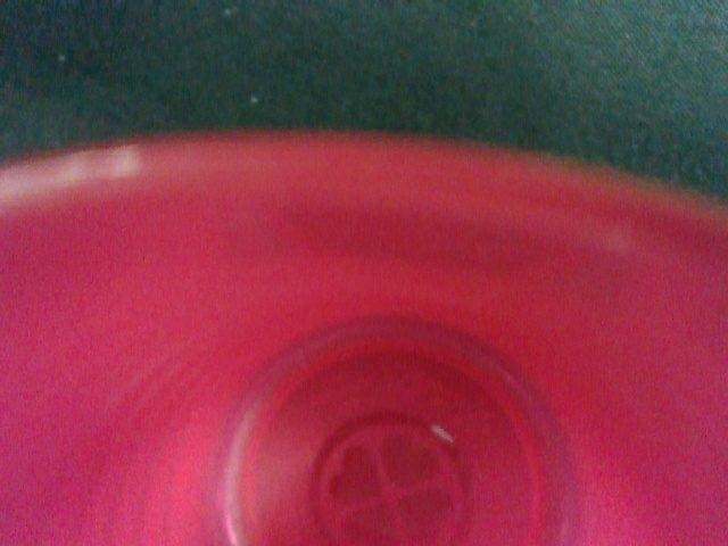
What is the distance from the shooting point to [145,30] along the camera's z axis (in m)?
0.102

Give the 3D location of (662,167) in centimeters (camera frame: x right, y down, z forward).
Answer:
(4.3, -1.6, 10.2)

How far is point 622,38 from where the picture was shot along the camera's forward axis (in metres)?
0.101

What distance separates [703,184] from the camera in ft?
0.334

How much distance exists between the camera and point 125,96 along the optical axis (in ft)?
0.337

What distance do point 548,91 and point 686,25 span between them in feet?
0.071

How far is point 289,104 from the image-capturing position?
10.2 cm

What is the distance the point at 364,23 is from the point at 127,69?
0.035 metres

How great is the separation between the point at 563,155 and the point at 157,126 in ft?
0.197

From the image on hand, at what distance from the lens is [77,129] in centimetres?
10.3

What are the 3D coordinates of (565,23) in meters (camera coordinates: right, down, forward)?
(0.029, -0.036, 0.101)

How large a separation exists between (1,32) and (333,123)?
51 millimetres

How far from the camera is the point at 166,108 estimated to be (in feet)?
0.337

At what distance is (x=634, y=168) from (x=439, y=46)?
0.034 metres

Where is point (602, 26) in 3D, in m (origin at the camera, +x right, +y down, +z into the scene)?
(0.034, -0.036, 0.101)

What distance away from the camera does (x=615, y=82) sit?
10.2cm

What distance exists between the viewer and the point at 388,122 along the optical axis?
0.102 m
